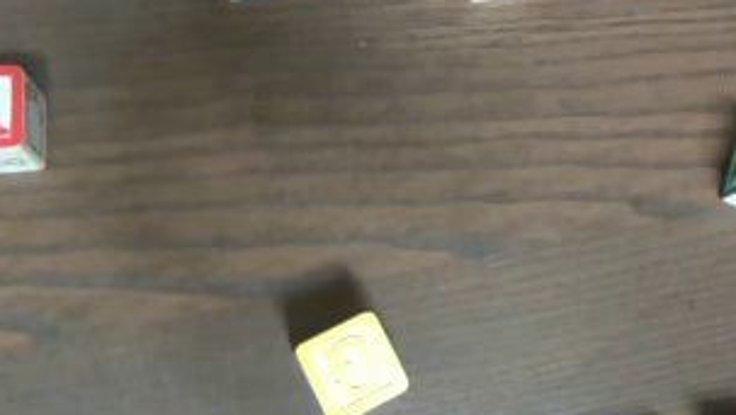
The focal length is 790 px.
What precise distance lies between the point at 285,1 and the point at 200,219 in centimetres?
9.7

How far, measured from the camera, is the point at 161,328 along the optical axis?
29.5 cm

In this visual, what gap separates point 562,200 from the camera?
1.062 feet

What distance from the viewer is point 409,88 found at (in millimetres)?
327

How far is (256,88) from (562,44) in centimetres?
13.2

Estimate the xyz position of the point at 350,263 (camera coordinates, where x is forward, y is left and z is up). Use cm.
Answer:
(30.8, 0.6, -2.2)

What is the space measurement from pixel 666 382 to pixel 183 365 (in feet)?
0.623

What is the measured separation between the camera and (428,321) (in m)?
0.307

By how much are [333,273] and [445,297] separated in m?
0.045

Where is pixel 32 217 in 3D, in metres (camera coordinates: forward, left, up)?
(0.299, 0.124, -0.004)

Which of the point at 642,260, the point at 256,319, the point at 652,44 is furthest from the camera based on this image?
the point at 652,44

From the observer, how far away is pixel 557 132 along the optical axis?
0.330 metres

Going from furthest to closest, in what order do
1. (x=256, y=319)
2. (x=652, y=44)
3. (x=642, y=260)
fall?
(x=652, y=44) > (x=642, y=260) > (x=256, y=319)

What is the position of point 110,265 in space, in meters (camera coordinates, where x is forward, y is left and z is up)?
(0.298, 0.095, -0.022)

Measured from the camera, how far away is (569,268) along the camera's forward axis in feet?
1.043

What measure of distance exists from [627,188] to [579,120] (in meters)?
0.035

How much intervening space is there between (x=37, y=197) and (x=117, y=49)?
0.065 metres

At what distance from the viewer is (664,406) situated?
31.0cm

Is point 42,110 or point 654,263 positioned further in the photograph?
point 654,263

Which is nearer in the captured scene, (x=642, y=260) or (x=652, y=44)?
(x=642, y=260)

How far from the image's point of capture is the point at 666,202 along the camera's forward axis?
1.078ft

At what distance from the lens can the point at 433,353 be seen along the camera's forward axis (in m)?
0.304
